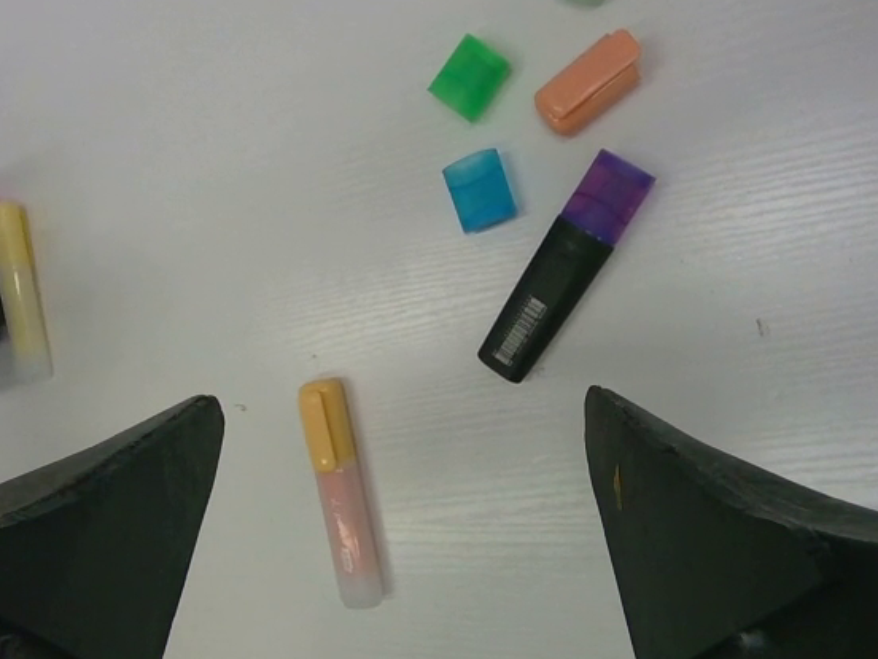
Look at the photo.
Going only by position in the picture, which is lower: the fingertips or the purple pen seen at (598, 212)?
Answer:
the fingertips
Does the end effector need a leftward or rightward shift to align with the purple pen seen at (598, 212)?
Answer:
right
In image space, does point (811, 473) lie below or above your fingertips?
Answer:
below
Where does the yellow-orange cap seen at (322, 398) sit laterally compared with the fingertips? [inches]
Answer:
left: 1.8
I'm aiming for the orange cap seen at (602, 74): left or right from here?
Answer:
right
